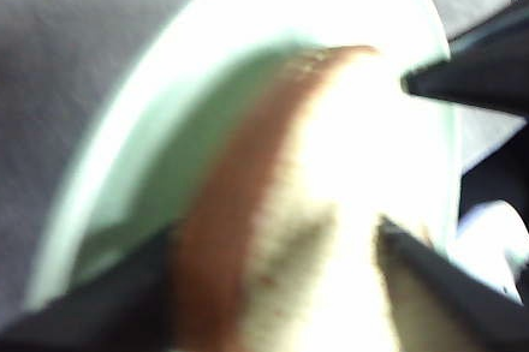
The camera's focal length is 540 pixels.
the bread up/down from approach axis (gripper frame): down: 5 mm
